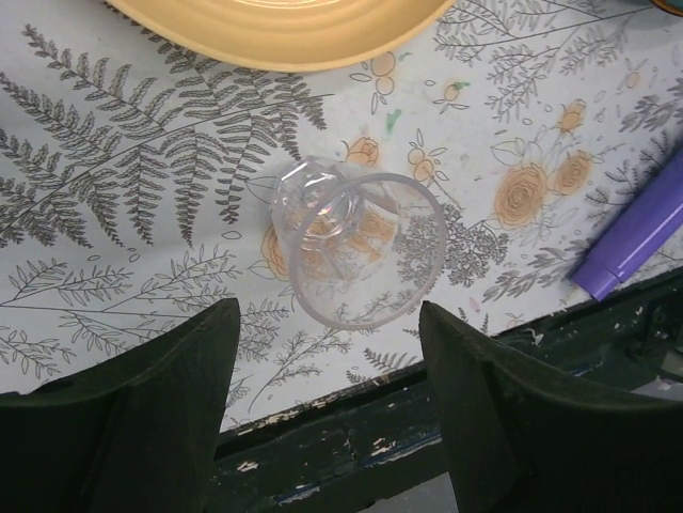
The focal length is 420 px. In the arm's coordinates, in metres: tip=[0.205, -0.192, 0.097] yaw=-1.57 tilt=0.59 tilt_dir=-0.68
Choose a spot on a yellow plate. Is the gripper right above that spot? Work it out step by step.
Yellow plate: at (264, 34)
Where the gripper would land: (271, 236)
Offset right in the image ≈ -0.002 m
Offset up in the image ≈ 0.091 m
Image right, in the arm's axes = (cos(yaw), sin(yaw)) = (cos(-1.57), sin(-1.57)) = (0.001, -1.000)
Image up, in the arm's axes = (-sin(yaw), cos(yaw)) = (1.000, 0.001)
Move = offset right × image right + offset up × image up = -0.002 × (0.001, -1.000) + 0.091 × (1.000, 0.001) = (0.091, 0.002) m
Goal = tip + move = (0.205, -0.192) + (0.091, 0.002) = (0.296, -0.190) m
Distance to move = √(0.091² + 0.002²) = 0.091 m
Lined up (within 0.02 m)? 0.091 ≥ 0.02, so no
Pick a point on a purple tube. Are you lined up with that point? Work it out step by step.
Purple tube: at (651, 219)
Where the gripper would land: (271, 236)
Offset right in the image ≈ 0.256 m
Offset up in the image ≈ -0.012 m, after correcting for the viewing angle (in raw pixels, the point is above the landing spot)
Image right, in the arm's axes = (cos(yaw), sin(yaw)) = (cos(-1.57), sin(-1.57)) = (0.001, -1.000)
Image up, in the arm's axes = (-sin(yaw), cos(yaw)) = (1.000, 0.001)
Move = offset right × image right + offset up × image up = 0.256 × (0.001, -1.000) + (-0.012) × (1.000, 0.001) = (-0.012, -0.256) m
Goal = tip + move = (0.205, -0.192) + (-0.012, -0.256) = (0.193, -0.448) m
Distance to move = √((-0.012)² + (-0.256)²) = 0.256 m
Lined up (within 0.02 m)? 0.256 ≥ 0.02, so no
